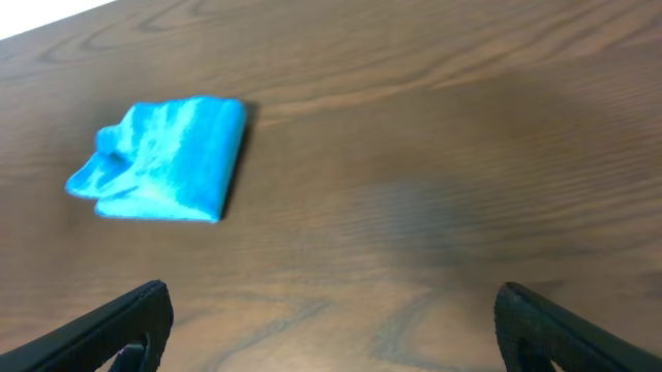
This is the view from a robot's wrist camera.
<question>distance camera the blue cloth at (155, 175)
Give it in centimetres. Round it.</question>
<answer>29 centimeters</answer>
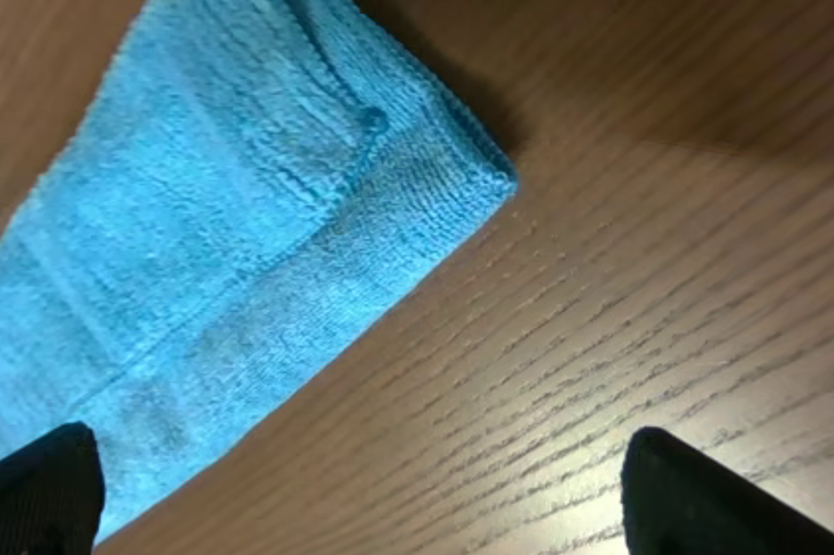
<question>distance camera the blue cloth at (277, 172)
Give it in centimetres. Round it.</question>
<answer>16 centimeters</answer>
